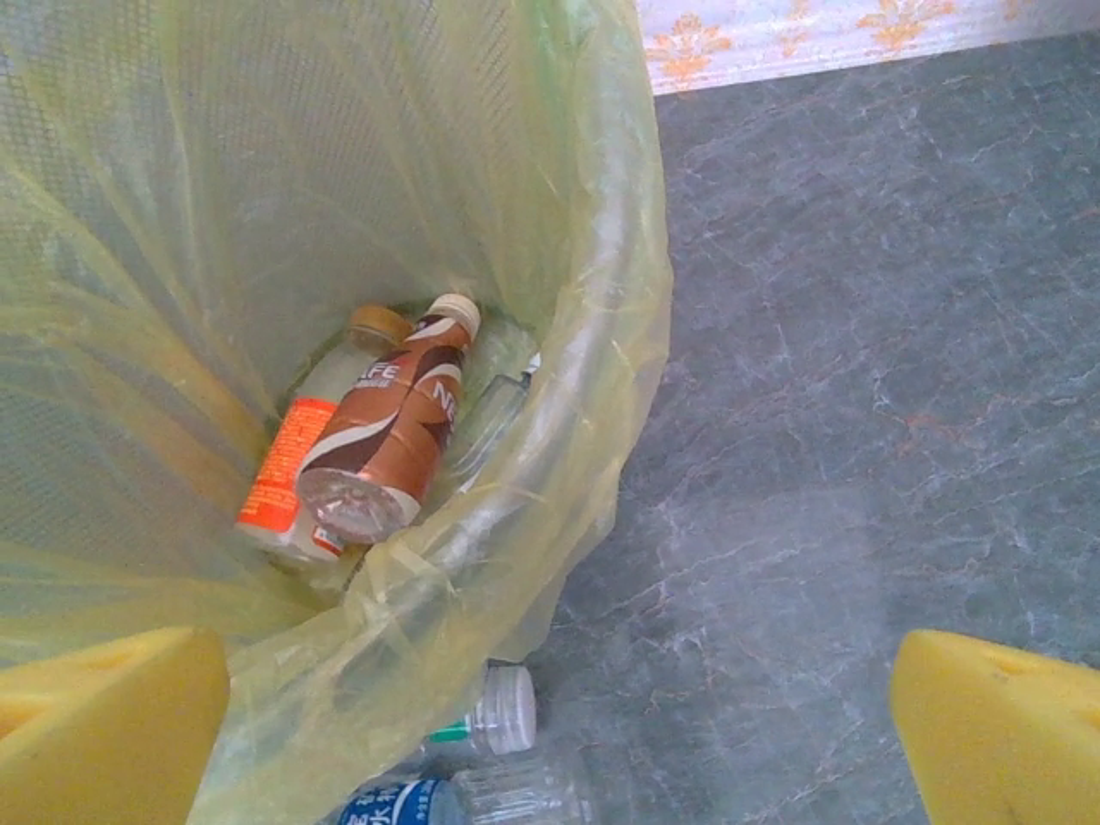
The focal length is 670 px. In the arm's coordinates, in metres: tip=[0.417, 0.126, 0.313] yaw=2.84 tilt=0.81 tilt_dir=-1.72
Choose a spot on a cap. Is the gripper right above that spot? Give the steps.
Cap: at (452, 305)
Where the gripper would land: (643, 649)
Offset right in the picture ≈ -0.105 m
Offset up in the picture ≈ 0.199 m
Picture right, in the arm's axes = (cos(yaw), sin(yaw)) = (cos(2.84), sin(2.84)) = (-0.955, 0.297)
Picture up, in the arm's axes = (-sin(yaw), cos(yaw)) = (-0.297, -0.955)
Move = offset right × picture right + offset up × picture up = -0.105 × (-0.955, 0.297) + 0.199 × (-0.297, -0.955) = (0.041, -0.221) m
New position = tip + move = (0.417, 0.126) + (0.041, -0.221) = (0.458, -0.095) m
Length of the move = √(0.041² + (-0.221)²) = 0.225 m
Lined up (within 0.02 m)? 0.225 ≥ 0.02, so no
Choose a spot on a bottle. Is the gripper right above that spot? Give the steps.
Bottle: at (368, 468)
Where the gripper would land: (643, 649)
Offset right in the picture ≈ -0.115 m
Offset up in the picture ≈ 0.078 m
Picture right, in the arm's axes = (cos(yaw), sin(yaw)) = (cos(2.84), sin(2.84)) = (-0.955, 0.297)
Picture up, in the arm's axes = (-sin(yaw), cos(yaw)) = (-0.297, -0.955)
Move = offset right × picture right + offset up × picture up = -0.115 × (-0.955, 0.297) + 0.078 × (-0.297, -0.955) = (0.087, -0.109) m
New position = tip + move = (0.417, 0.126) + (0.087, -0.109) = (0.504, 0.017) m
Length of the move = √(0.087² + (-0.109)²) = 0.139 m
Lined up (within 0.02 m)? 0.139 ≥ 0.02, so no
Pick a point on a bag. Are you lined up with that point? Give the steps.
Bag: at (231, 172)
Where the gripper would land: (643, 649)
Offset right in the picture ≈ -0.166 m
Offset up in the picture ≈ 0.201 m
Picture right, in the arm's axes = (cos(yaw), sin(yaw)) = (cos(2.84), sin(2.84)) = (-0.955, 0.297)
Picture up, in the arm's axes = (-sin(yaw), cos(yaw)) = (-0.297, -0.955)
Move = offset right × picture right + offset up × picture up = -0.166 × (-0.955, 0.297) + 0.201 × (-0.297, -0.955) = (0.099, -0.241) m
New position = tip + move = (0.417, 0.126) + (0.099, -0.241) = (0.516, -0.115) m
Length of the move = √(0.099² + (-0.241)²) = 0.261 m
Lined up (within 0.02 m)? 0.261 ≥ 0.02, so no
